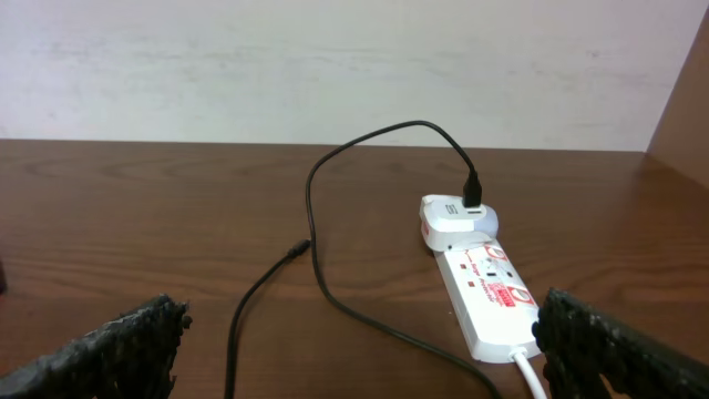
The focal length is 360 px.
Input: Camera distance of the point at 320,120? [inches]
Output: 23.4 inches
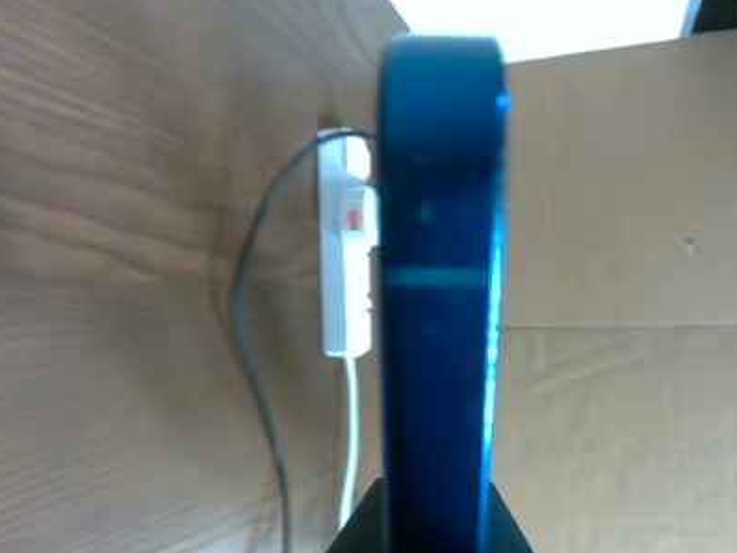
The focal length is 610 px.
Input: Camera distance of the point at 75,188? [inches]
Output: 12.2 inches
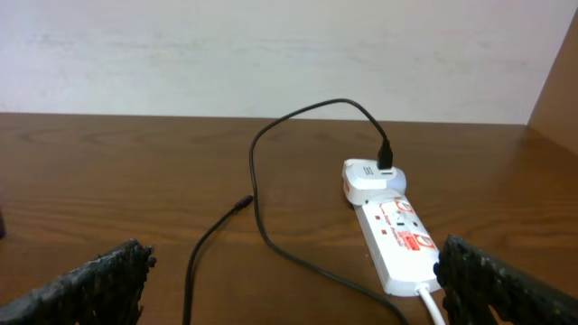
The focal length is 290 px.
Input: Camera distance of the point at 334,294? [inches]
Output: 10.6 inches
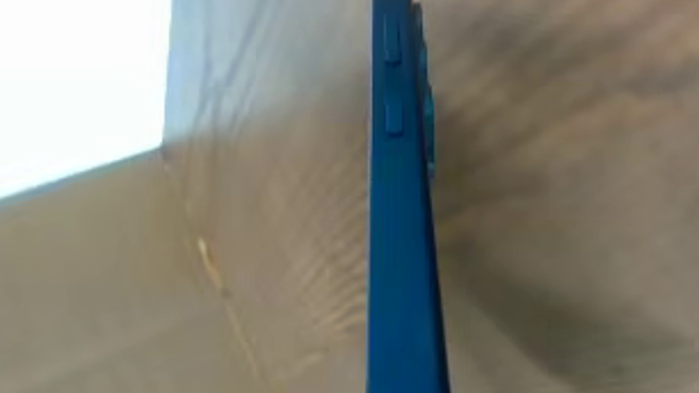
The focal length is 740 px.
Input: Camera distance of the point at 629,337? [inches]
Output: 10.9 inches
